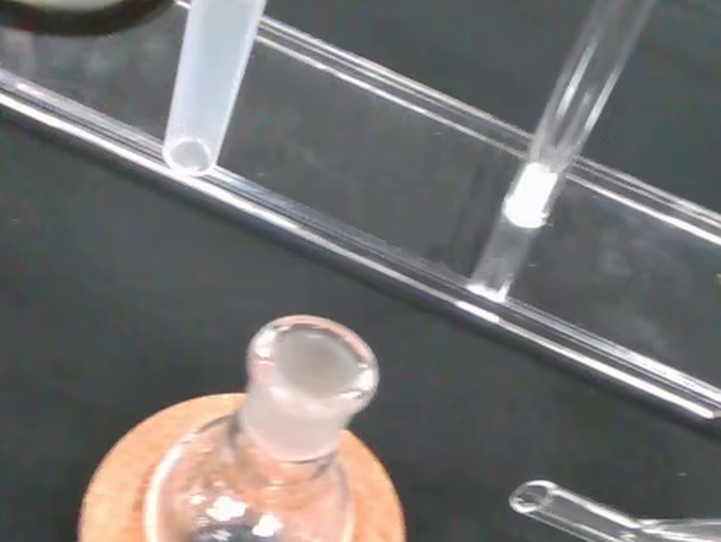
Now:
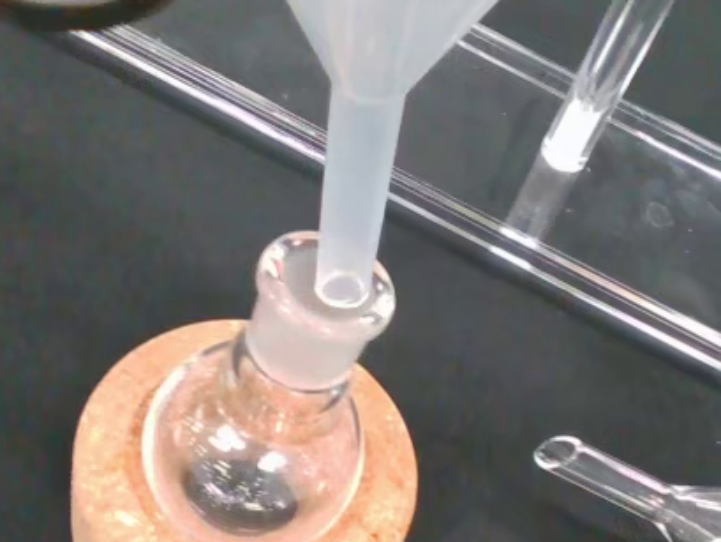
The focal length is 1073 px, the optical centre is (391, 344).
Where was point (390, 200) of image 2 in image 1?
[360, 263]
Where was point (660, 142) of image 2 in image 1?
[614, 193]
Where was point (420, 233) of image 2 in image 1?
[390, 294]
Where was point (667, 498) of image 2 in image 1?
[637, 533]
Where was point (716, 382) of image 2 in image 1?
[677, 417]
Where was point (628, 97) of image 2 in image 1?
[584, 154]
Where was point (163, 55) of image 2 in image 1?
[140, 142]
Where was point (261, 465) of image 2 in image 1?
[258, 531]
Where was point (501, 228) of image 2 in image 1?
[467, 285]
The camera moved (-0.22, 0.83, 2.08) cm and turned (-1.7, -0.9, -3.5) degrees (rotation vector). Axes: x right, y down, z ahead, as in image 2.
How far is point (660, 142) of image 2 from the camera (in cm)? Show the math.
In image 1: (614, 193)
Lens distortion: small
Without the rotation = (614, 193) rotated by (1.7, 0.9, 3.5) degrees = (643, 174)
Shift in y = 174 - 142 = 32 px
Pixels from centre = 174 - 344 = -170 px
Depth = (focal length * move down - pixels from centre * move ahead) / shift = (1073 * 0.83 - (-170) * 2.08) / 32 = (890.59 - (-353.6)) / 32 = 1244.19 / 32 = 38.9 cm
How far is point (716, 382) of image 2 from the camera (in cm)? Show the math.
In image 1: (677, 417)
Lens distortion: small
Without the rotation = (677, 417) rotated by (1.7, 0.9, 3.5) degrees = (691, 403)
Shift in x = 691 - 716 = -25 px
Pixels from centre = 691 - 391 = 300 px
Depth = (focal length * move right - pixels from centre * move ahead) / shift = (1073 * (-0.22) - 300 * 2.08) / (-25) = (-236.06 - 624) / (-25) = -860.06 / (-25) = 34.4 cm
